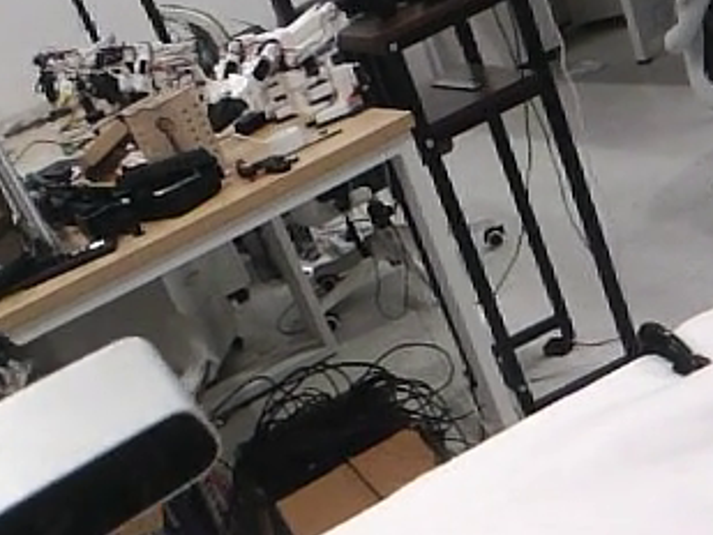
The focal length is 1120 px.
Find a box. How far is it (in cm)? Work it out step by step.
Position in the image: (395, 462)
Edges: (287, 526), (426, 444)
Apparent size = sqrt((426 - 287)^2 + (526 - 444)^2) = 161 px
Real size: about 29.6 cm
Depth = focal length * real size / apparent size = 1120 * 29.6 / 161 = 205.9 cm
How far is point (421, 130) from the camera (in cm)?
191.9
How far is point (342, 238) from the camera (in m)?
3.414
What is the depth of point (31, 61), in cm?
366.2
